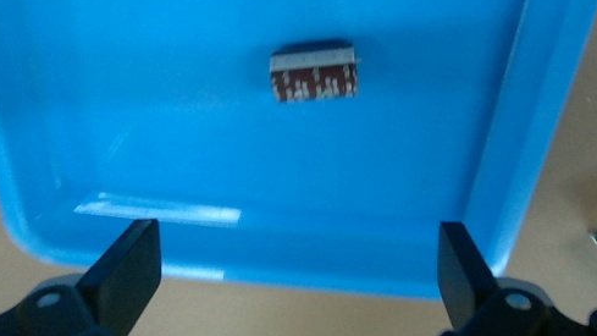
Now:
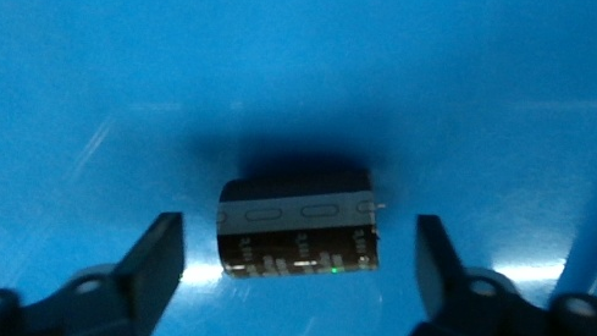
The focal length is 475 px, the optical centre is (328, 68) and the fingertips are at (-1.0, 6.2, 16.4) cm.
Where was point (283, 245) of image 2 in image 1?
[306, 76]
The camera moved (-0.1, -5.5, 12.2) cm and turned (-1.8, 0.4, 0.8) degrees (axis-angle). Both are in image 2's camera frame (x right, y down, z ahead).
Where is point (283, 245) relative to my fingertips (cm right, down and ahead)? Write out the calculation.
Same point in image 1: (306, 76)
Lens distortion: small
Corrected for the turn = (306, 76) rotated by (1.8, -0.4, -0.8) degrees = (303, 61)
Disparity in y = 61 - 245 = -184 px
Pixels from centre = 61 - 68 = -7 px
Depth = (focal length × move down - pixels from centre × move ahead) / disparity = (475 × (-5.5) - (-7) × 12.2) / (-184) = (-2612.5 - (-85.4)) / (-184) = -2527.1 / (-184) = 13.7 cm
Right of the camera = (x - centre x) × depth / focal length = (283 - 328) × 13.7 / 475 = -1.3 cm
Down from the camera = (y - centre y) × depth / focal length = (245 - 68) × 13.7 / 475 = 5.1 cm
From the fingertips = (right, down, depth) - fingertips = (-1.3, 5.1, 13.7) - (-1.0, 6.2, 16.4) = (-0.3, -1.1, -2.7) cm
Would the fingertips close on that exact spot? maybe
